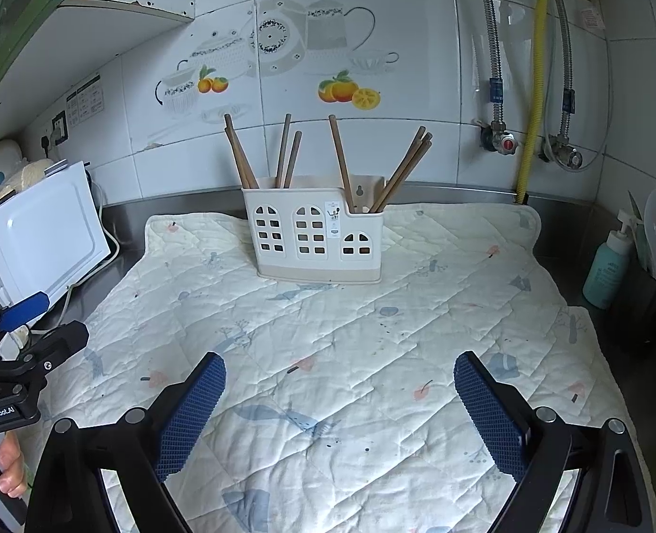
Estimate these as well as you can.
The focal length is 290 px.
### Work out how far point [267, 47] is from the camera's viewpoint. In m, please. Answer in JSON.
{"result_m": 0.381}

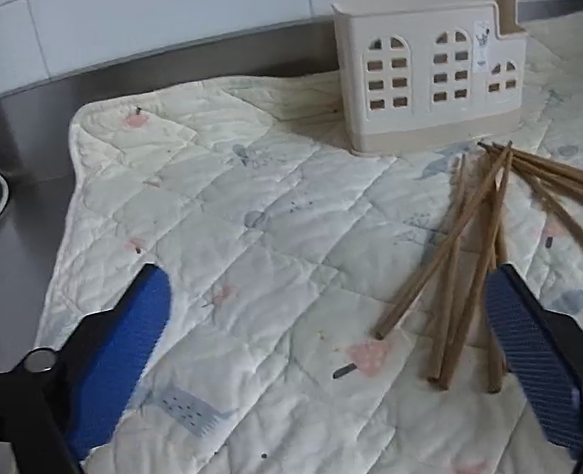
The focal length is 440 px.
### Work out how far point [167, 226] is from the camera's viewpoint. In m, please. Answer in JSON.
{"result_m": 0.381}

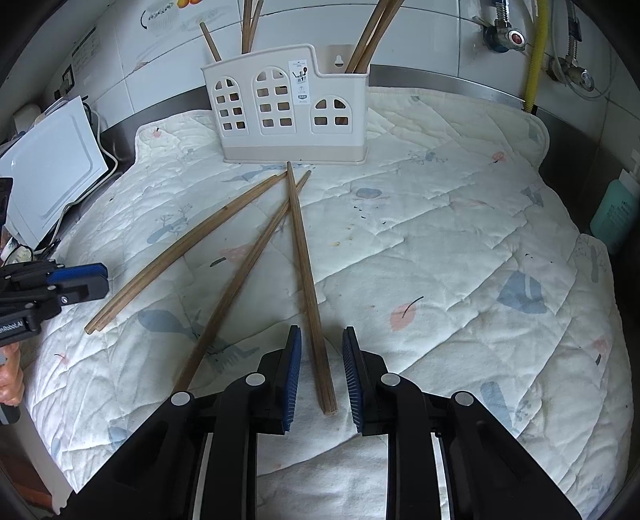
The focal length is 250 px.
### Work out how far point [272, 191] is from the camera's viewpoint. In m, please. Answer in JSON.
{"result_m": 0.229}

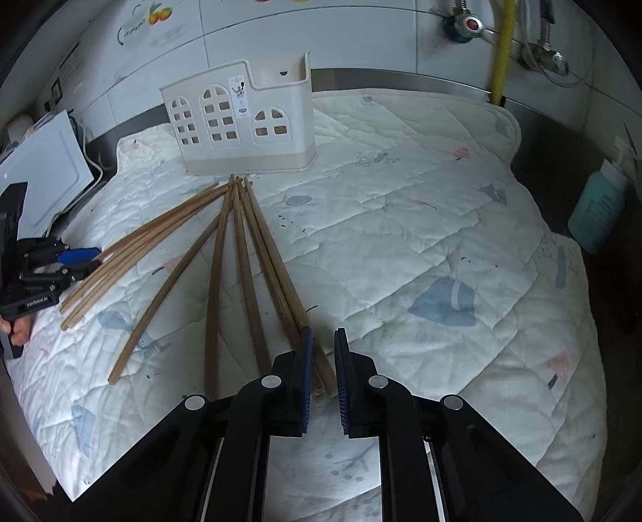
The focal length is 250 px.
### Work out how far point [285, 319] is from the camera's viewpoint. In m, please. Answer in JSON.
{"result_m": 0.144}

